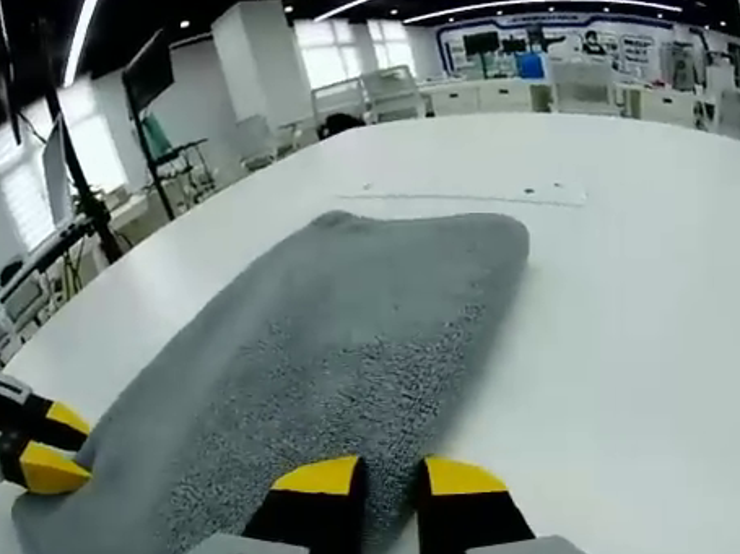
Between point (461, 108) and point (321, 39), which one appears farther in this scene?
point (321, 39)

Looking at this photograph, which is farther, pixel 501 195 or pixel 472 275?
pixel 501 195

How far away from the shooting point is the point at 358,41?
544.5 centimetres

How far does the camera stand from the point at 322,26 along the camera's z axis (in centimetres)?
480.8

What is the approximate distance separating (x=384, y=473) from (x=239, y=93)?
4.885m

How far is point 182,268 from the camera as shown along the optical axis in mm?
377

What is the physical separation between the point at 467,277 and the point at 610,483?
0.124m

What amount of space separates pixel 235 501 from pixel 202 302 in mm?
217

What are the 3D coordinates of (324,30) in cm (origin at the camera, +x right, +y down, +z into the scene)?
(-81.7, -433.6, 485.4)

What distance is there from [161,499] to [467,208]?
0.311 meters

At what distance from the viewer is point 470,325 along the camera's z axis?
153mm

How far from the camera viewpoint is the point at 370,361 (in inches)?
5.70

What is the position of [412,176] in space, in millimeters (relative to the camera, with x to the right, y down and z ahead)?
(54, -131, 431)

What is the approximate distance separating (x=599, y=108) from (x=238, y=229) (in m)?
2.459

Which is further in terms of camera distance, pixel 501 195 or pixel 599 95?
pixel 599 95

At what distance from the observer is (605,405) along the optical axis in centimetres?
11.3

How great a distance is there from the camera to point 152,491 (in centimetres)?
10.7

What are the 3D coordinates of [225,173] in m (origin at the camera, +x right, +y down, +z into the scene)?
(-1.460, -1.075, 3.177)

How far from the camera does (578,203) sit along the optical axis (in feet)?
0.876

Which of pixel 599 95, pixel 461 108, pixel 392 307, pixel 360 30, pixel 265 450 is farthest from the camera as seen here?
pixel 360 30

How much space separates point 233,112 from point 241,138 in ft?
5.590

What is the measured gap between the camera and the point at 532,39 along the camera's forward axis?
13.624ft

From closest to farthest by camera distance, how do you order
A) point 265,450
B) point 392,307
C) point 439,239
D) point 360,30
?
point 265,450 < point 392,307 < point 439,239 < point 360,30
